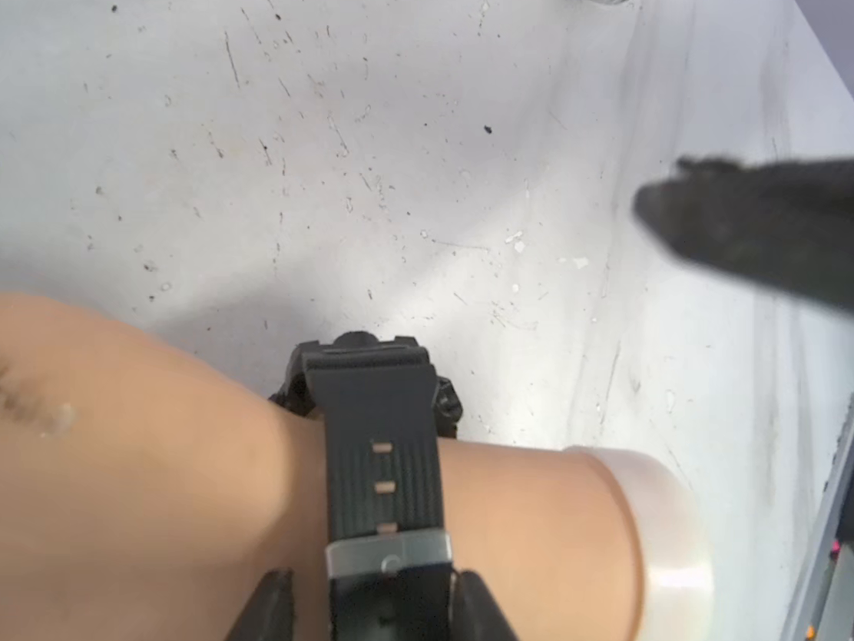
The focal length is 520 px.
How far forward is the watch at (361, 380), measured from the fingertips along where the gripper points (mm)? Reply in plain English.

Moving straight along its axis, the tool tip reaches the level of the watch at (361, 380) after 24 mm.

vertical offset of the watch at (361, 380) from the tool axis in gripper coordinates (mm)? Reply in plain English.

The TCP, moving up or down in the end effector's frame to center on the watch at (361, 380), needs to go 30 mm up.

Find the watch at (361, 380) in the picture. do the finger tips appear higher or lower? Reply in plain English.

The finger tips are lower in the picture.

